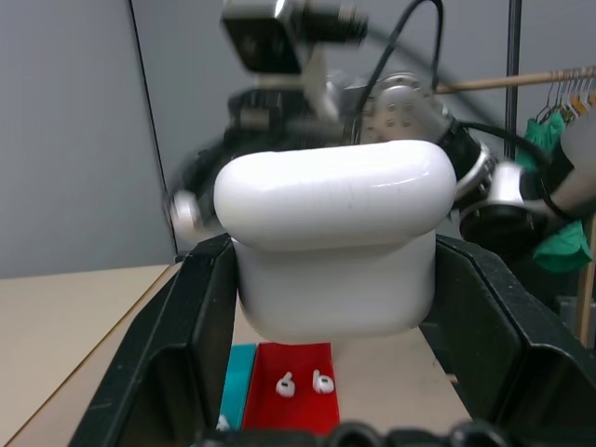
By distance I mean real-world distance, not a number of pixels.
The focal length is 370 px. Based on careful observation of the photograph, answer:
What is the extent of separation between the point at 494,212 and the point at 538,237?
0.150 feet

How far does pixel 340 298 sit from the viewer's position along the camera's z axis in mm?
89

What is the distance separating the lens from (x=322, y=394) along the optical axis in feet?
1.034

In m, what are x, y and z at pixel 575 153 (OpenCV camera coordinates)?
(0.211, -0.055, 0.274)

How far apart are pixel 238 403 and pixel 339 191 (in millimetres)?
289

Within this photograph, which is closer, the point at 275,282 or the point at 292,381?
the point at 275,282

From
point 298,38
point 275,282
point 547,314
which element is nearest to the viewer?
point 547,314

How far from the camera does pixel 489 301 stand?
6.6 centimetres

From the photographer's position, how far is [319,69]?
8.60 inches

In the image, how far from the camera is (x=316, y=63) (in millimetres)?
214

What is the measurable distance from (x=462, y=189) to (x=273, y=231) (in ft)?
0.960

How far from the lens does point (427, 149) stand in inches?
3.02

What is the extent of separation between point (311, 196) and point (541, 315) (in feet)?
0.151

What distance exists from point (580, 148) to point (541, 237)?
83 millimetres

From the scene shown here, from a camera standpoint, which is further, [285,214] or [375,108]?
[375,108]

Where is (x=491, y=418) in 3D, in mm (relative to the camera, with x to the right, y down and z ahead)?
(34, 35, 65)

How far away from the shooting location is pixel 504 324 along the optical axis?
2.43 inches

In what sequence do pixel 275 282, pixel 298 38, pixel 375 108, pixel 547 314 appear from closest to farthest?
pixel 547 314, pixel 275 282, pixel 298 38, pixel 375 108

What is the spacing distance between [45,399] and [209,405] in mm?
389

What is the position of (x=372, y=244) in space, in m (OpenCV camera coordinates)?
(0.016, 0.004, 0.080)

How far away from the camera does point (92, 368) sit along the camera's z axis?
0.398 meters

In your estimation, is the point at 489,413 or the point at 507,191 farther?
the point at 507,191

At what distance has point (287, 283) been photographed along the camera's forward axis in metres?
0.089
